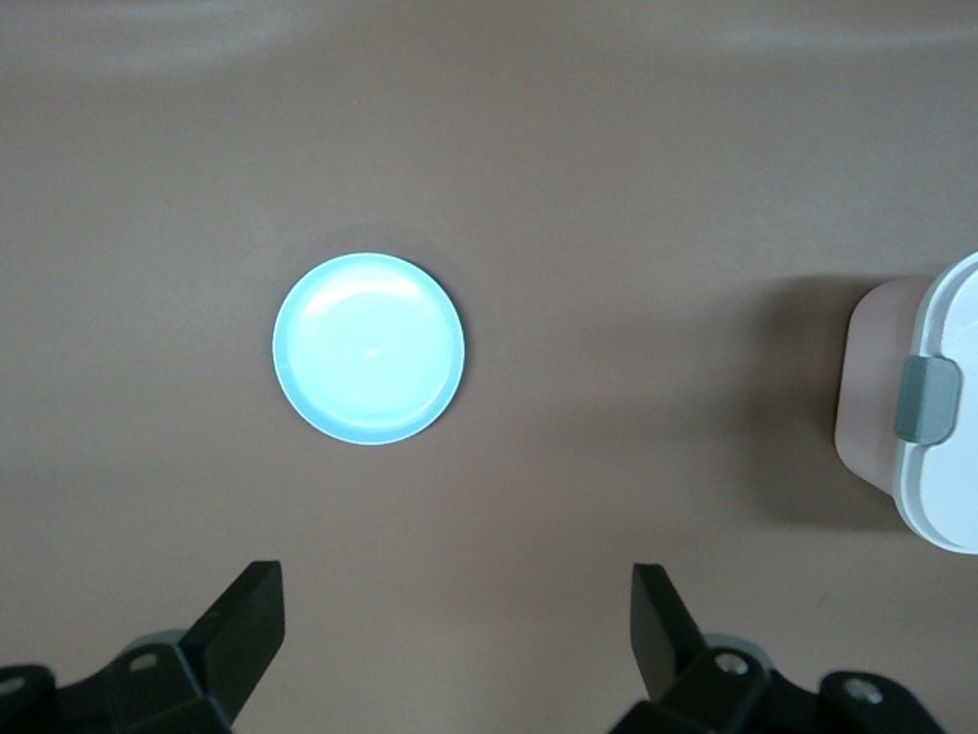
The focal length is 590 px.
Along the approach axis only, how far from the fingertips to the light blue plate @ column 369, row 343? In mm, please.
About 426 millimetres.

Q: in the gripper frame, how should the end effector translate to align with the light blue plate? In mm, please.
Left: 113 millimetres, up: 55 millimetres.

